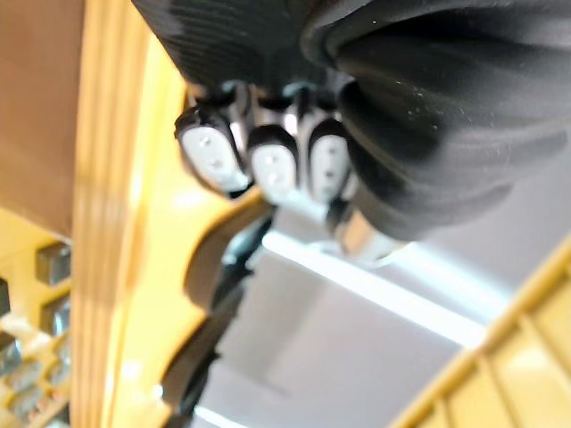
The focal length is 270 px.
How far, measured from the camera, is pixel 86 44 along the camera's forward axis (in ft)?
0.678

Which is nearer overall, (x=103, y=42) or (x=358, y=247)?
(x=358, y=247)

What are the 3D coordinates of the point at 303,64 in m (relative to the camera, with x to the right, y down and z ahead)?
(0.003, -0.046, 0.078)

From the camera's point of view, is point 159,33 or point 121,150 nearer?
point 159,33

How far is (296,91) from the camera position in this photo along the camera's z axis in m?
0.087

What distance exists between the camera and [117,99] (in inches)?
8.23

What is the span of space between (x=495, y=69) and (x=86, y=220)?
32.9 cm

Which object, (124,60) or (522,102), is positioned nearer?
(522,102)

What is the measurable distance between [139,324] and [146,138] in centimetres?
23.4

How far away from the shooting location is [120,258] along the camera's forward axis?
26.0 cm

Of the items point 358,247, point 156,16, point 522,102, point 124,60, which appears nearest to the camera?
point 522,102

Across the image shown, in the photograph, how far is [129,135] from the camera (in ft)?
0.696

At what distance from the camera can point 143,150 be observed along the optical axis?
8.46 inches

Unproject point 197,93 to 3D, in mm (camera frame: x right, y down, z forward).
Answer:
(-32, -43, 90)

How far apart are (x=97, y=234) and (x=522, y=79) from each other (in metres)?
0.321

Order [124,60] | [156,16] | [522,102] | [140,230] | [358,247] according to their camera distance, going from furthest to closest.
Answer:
1. [140,230]
2. [124,60]
3. [358,247]
4. [156,16]
5. [522,102]

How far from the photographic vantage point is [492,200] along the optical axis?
0.226ft

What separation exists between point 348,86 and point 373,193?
29 mm

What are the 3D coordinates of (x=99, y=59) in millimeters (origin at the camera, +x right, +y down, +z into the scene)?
(-149, -125, 205)

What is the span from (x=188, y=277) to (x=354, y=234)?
36.1 centimetres

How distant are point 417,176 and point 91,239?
31.4 cm

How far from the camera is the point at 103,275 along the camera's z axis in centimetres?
27.8

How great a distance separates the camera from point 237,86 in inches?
3.56
